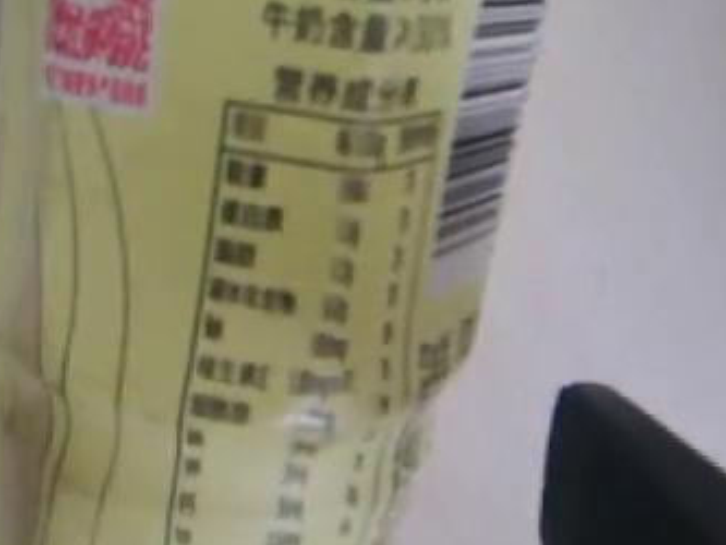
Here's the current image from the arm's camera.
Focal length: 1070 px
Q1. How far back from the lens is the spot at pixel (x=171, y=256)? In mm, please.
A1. Somewhere near 103 millimetres.

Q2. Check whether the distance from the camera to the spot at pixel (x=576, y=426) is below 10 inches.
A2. Yes

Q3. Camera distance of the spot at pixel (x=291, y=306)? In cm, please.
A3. It's 10.5 centimetres away.

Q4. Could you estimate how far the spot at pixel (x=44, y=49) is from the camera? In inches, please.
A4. Somewhere near 4.0 inches.

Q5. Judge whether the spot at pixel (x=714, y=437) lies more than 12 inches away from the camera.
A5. No

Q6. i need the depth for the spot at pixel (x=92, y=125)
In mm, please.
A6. The spot at pixel (x=92, y=125) sits about 101 millimetres away.

